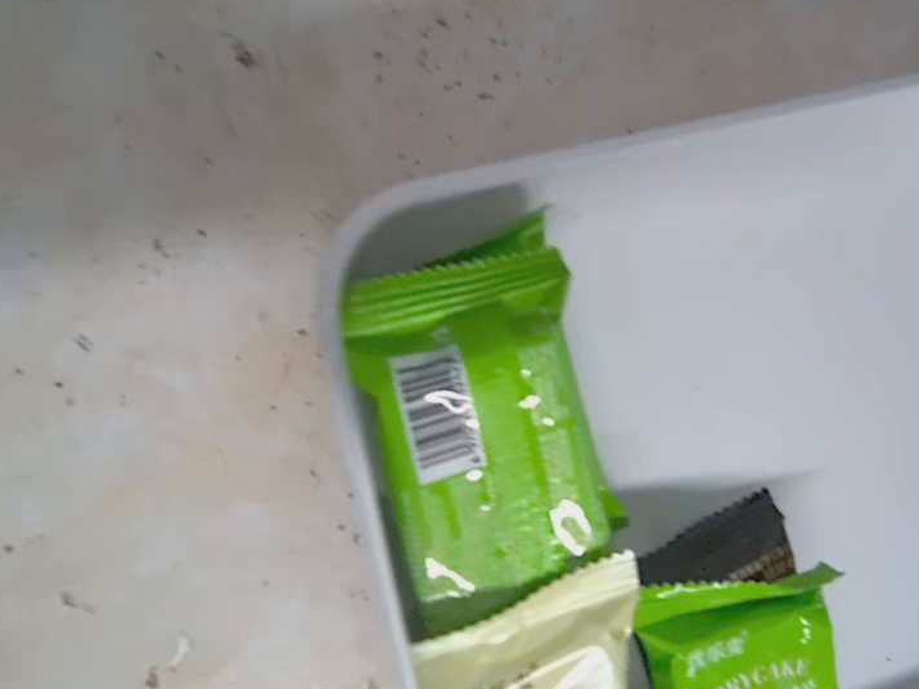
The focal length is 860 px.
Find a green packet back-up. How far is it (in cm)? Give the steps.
Location: (485, 454)
Opposite edges: (443, 264), (532, 590)
Size in the image = √((532 − 443)² + (590 − 264)²) = 338 px
Physical size ≈ 6.9 cm
Distance = focal length × physical size ÷ size in the image = 860 × 6.9 ÷ 338 = 17.6 cm
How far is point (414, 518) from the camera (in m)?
0.18
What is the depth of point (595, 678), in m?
0.19
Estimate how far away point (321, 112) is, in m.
0.20
